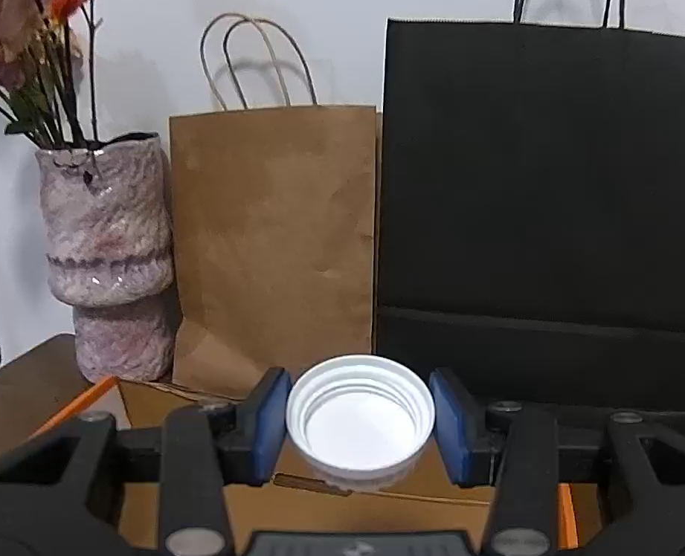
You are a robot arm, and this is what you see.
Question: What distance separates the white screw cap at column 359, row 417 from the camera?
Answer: Estimated at 13.2 cm.

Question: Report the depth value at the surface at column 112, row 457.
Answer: It's about 8.3 cm away.

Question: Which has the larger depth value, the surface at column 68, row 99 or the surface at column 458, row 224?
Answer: The surface at column 68, row 99 is the farther one.

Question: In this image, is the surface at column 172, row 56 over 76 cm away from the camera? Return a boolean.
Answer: False

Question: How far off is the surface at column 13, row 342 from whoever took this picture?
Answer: Approximately 73.7 cm.

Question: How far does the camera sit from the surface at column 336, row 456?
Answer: 12.4 cm from the camera.

